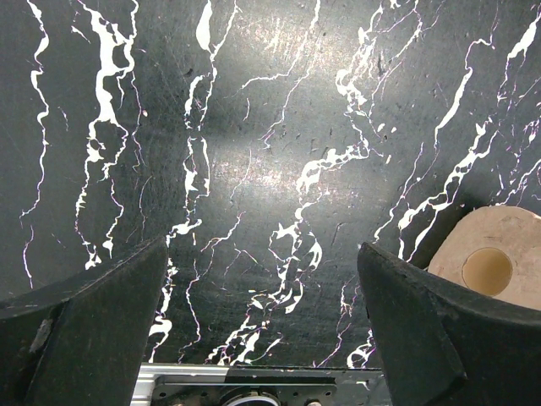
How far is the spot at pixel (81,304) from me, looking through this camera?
3.2 inches

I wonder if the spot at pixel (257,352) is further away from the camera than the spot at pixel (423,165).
yes

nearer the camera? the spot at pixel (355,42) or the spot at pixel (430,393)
the spot at pixel (430,393)

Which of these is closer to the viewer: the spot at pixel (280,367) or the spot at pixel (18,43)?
the spot at pixel (18,43)

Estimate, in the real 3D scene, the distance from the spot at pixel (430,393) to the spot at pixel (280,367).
11.4 inches

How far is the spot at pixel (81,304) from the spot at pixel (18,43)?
7.2 inches

